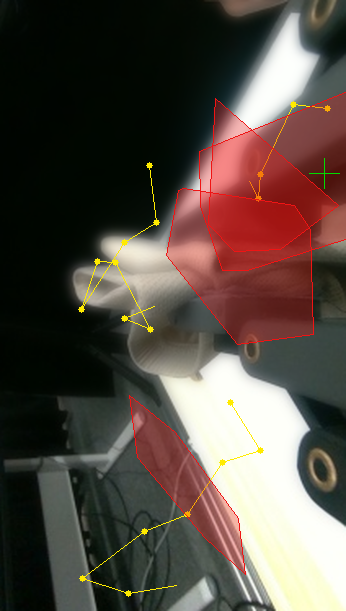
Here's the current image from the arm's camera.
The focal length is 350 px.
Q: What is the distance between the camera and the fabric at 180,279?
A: about 3.7 inches
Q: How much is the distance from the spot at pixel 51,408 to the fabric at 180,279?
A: about 102.0 inches
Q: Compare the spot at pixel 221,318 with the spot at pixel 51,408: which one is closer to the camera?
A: the spot at pixel 221,318
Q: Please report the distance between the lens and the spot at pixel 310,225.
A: about 3.3 inches
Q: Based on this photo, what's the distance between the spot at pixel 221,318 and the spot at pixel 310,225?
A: about 1.2 inches
